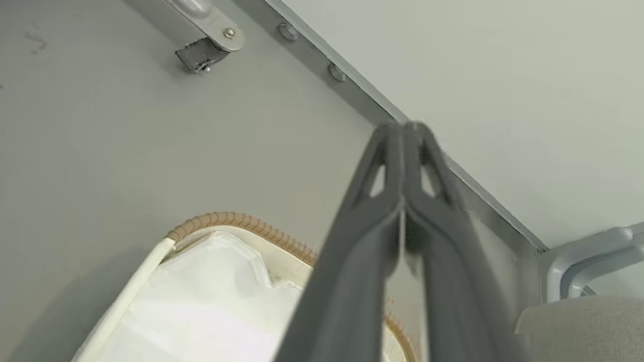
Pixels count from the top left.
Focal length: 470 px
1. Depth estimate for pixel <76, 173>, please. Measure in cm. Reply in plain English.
Seen from the camera, pixel <76, 173> lies at a depth of 51.7 centimetres.
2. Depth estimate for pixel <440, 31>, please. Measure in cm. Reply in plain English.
Seen from the camera, pixel <440, 31> lies at a depth of 63.2 centimetres.
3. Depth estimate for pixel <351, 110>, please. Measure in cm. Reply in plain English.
Seen from the camera, pixel <351, 110> lies at a depth of 81.5 centimetres.
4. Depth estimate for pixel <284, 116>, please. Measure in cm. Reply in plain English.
Seen from the camera, pixel <284, 116> lies at a depth of 71.7 centimetres.
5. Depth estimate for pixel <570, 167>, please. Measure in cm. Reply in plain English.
Seen from the camera, pixel <570, 167> lies at a depth of 74.7 centimetres.
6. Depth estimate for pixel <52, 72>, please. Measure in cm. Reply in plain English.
Seen from the camera, pixel <52, 72> lies at a depth of 53.4 centimetres.
